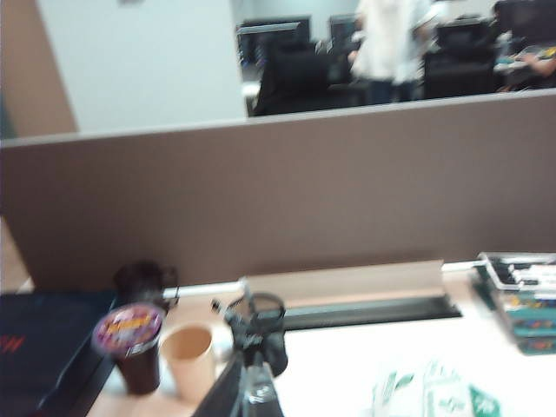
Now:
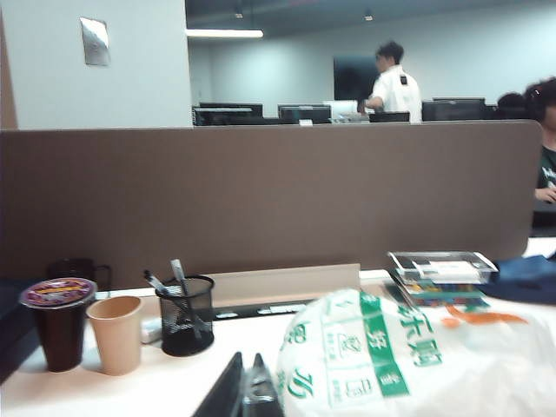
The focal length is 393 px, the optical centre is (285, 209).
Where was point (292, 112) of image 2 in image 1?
[344, 26]
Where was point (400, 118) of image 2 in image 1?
[474, 29]
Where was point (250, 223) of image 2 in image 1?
[317, 220]
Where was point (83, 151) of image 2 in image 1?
[134, 155]
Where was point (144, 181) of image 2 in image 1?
[201, 182]
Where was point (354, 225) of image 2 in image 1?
[436, 217]
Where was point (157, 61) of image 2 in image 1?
out of view
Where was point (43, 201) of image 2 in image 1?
[101, 209]
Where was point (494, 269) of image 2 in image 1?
out of view
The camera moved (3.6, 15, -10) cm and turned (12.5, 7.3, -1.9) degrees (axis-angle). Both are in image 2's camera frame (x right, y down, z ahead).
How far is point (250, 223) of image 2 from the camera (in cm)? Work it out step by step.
Same point in image 1: (317, 220)
Lens distortion: small
Corrected for the turn = (317, 220) rotated by (-12.5, -7.3, 1.9) degrees = (265, 308)
Shift in y = 308 - 223 = 85 px
Pixels from centre = 308 - 209 = 99 px
Depth = (focal length * move down - pixels from centre * move ahead) / shift = (393 * 15 - 99 * (-10)) / 85 = (5895 - (-990)) / 85 = 6885 / 85 = 81.0 cm
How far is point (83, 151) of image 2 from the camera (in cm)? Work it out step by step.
Same point in image 1: (134, 155)
Lens distortion: small
Corrected for the turn = (134, 155) rotated by (-12.5, -7.3, 1.9) degrees = (75, 235)
Shift in y = 235 - 151 = 84 px
Pixels from centre = 235 - 209 = 26 px
Depth = (focal length * move down - pixels from centre * move ahead) / shift = (393 * 15 - 26 * (-10)) / 84 = (5895 - (-260)) / 84 = 6155 / 84 = 73.3 cm
